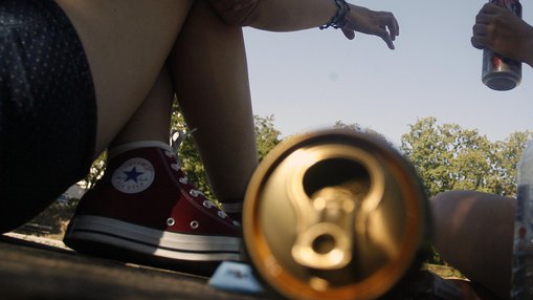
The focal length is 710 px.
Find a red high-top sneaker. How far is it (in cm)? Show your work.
Pixel: (152, 215)
Endpoints: (87, 192), (240, 242)
Size in the image = sqrt((240 - 87)^2 + (242 - 192)^2) = 161 px
Physical size: about 20.2 cm
Distance from the camera = focal length * physical size / size in the image = 710 * 20.2 / 161 = 89.1 cm
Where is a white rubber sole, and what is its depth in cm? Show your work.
Pixel: (152, 240)
Endpoints: (68, 228), (238, 253)
Size in the image = sqrt((238 - 68)^2 + (253 - 228)^2) = 172 px
Physical size: about 21.2 cm
Distance from the camera = focal length * physical size / size in the image = 710 * 21.2 / 172 = 87.5 cm
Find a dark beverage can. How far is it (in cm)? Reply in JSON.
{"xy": [496, 62], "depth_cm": 113.2}
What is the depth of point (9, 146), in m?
0.70
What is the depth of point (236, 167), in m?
1.08
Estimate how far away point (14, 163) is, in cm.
71.7
